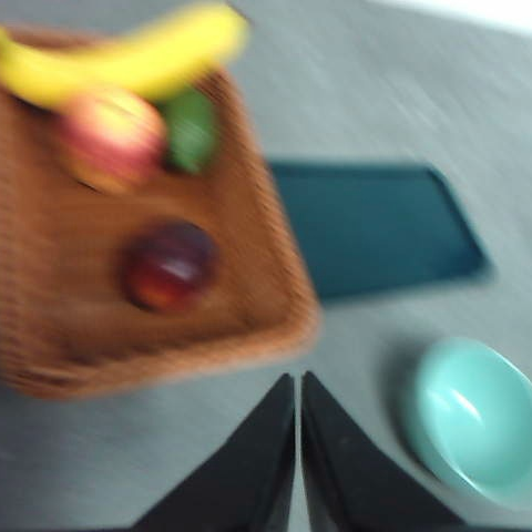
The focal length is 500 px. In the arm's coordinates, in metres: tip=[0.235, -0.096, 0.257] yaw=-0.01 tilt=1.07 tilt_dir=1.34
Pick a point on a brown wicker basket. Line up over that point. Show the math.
Brown wicker basket: pixel (67, 335)
Spot straight below the gripper: below the image
Error right in the image ~ -0.080 m
Error up in the image ~ 0.119 m
Image right, in the arm's axes = (cos(yaw), sin(yaw)) = (cos(-0.01), sin(-0.01)) = (1.000, -0.010)
Image up, in the arm's axes = (-sin(yaw), cos(yaw)) = (0.010, 1.000)
Move = error right * image right + error up * image up = -0.080 * (1.000, -0.010) + 0.119 * (0.010, 1.000) = (-0.079, 0.120) m
Target = tip + move = (0.235, -0.096) + (-0.079, 0.120) = (0.156, 0.024) m
Distance to move = sqrt((-0.079)**2 + 0.120**2) = 0.144 m
Lined up to begin with (within 0.02 m)? 0.144 >= 0.02, so no
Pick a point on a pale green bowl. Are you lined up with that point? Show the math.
Pale green bowl: pixel (481, 427)
Spot straight below the gripper: below the image
Error right in the image ~ 0.261 m
Error up in the image ~ 0.110 m
Image right, in the arm's axes = (cos(yaw), sin(yaw)) = (cos(-0.01), sin(-0.01)) = (1.000, -0.010)
Image up, in the arm's axes = (-sin(yaw), cos(yaw)) = (0.010, 1.000)
Move = error right * image right + error up * image up = 0.261 * (1.000, -0.010) + 0.110 * (0.010, 1.000) = (0.262, 0.107) m
Target = tip + move = (0.235, -0.096) + (0.262, 0.107) = (0.497, 0.011) m
Distance to move = sqrt(0.262**2 + 0.107**2) = 0.283 m
Lined up (within 0.02 m)? 0.283 >= 0.02, so no
